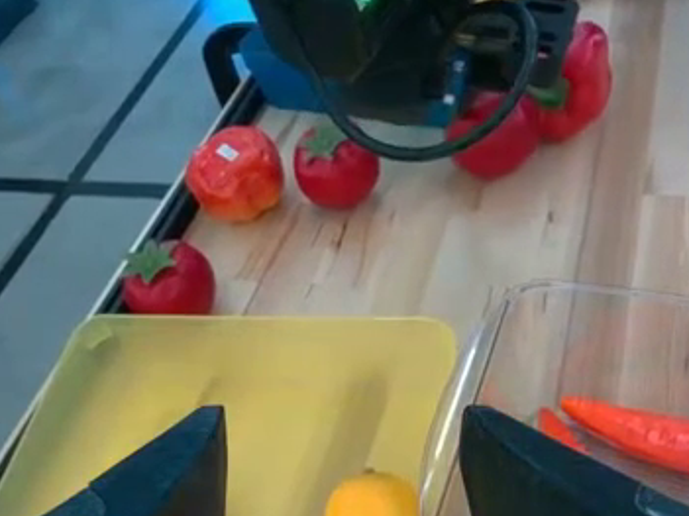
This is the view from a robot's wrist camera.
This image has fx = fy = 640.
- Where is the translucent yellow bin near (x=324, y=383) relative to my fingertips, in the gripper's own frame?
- right 0.6 inches, down 4.9 inches, forward 11.5 inches
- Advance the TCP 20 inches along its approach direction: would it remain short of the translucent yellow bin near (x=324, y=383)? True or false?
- false
